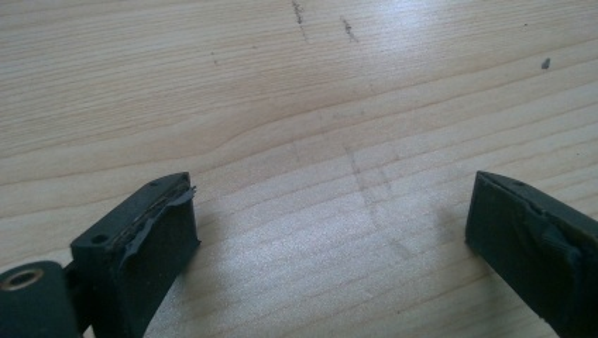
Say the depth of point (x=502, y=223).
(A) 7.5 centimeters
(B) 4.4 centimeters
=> A
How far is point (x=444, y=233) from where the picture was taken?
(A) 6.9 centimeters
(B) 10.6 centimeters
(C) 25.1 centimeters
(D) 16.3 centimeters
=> B
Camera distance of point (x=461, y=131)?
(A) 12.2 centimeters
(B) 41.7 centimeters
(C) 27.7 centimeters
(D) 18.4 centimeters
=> A
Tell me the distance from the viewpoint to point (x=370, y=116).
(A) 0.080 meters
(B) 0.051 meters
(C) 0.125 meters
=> C
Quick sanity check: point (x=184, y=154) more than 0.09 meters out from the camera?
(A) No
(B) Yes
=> B
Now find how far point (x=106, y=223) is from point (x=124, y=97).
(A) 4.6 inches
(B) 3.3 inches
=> B
